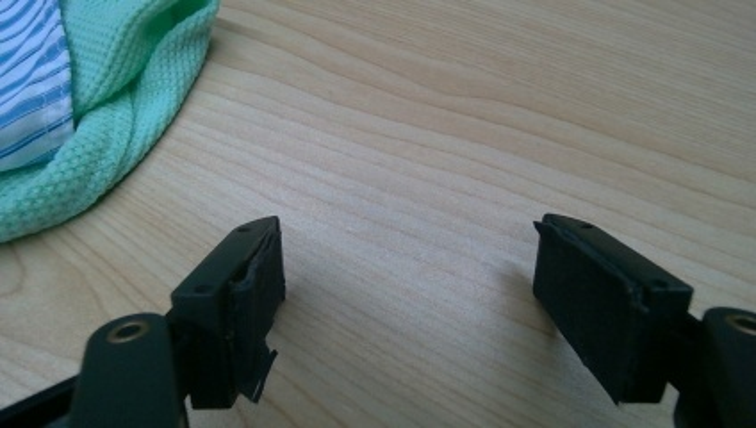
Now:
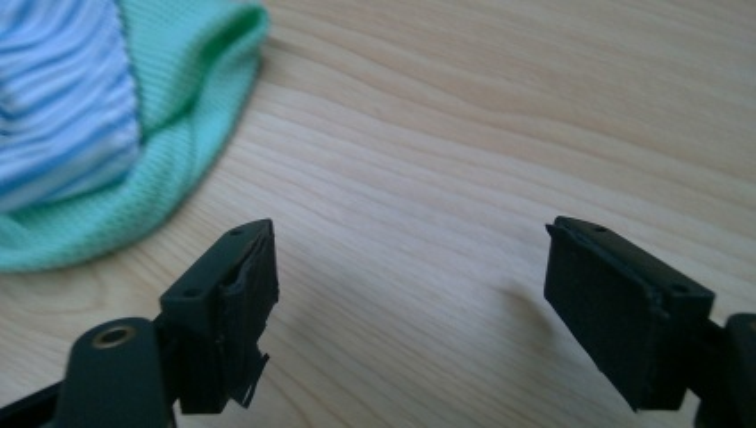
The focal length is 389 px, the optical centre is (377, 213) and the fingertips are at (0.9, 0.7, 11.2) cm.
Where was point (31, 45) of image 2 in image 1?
out of view
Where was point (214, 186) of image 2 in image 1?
[155, 166]
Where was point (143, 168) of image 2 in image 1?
[75, 145]
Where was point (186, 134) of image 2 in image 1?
[126, 113]
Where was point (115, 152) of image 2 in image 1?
[44, 129]
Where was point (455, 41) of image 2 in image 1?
[413, 28]
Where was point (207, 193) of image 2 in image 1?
[147, 174]
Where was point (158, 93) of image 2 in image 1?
[95, 69]
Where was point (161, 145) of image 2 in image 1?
[97, 123]
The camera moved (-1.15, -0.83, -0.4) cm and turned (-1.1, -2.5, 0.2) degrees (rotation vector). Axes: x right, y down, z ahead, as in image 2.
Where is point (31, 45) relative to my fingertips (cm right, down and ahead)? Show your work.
Same point in image 1: out of view, so can't triangulate
Depth ≈ 14.7 cm
Right of the camera = (x - centre x) × depth / focal length = (31 - 377) × 14.7 / 389 = -13.1 cm
Down from the camera = (y - centre y) × depth / focal length = (45 - 213) × 14.7 / 389 = -6.3 cm
Offset = (right, down, depth) - fingertips = (-13.1, -6.3, 14.7) - (0.9, 0.7, 11.2) = (-14.0, -7.0, 3.5) cm
If I closed now, would that point be between the fingertips? no
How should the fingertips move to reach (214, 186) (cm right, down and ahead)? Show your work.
Same point in image 1: (155, 166)
Lens distortion: small
Corrected for the turn = (155, 166) rotated by (1.1, 2.5, -0.2) degrees = (176, 160)
Parallax in x = 176 - 214 = -38 px
Pixels from centre = 176 - 377 = -201 px
Depth = (focal length × move right - pixels from centre × move ahead) / parallax = (389 × (-1.15) - (-201) × (-0.4)) / (-38) = (-447.35 - 80.4) / (-38) = -527.75 / (-38) = 13.9 cm
Right of the camera = (x - centre x) × depth / focal length = (214 - 377) × 13.9 / 389 = -5.8 cm
Down from the camera = (y - centre y) × depth / focal length = (186 - 213) × 13.9 / 389 = -1.0 cm
Offset = (right, down, depth) - fingertips = (-5.8, -1.0, 13.9) - (0.9, 0.7, 11.2) = (-6.7, -1.7, 2.7) cm
If I closed now, would that point be between the fingertips? no
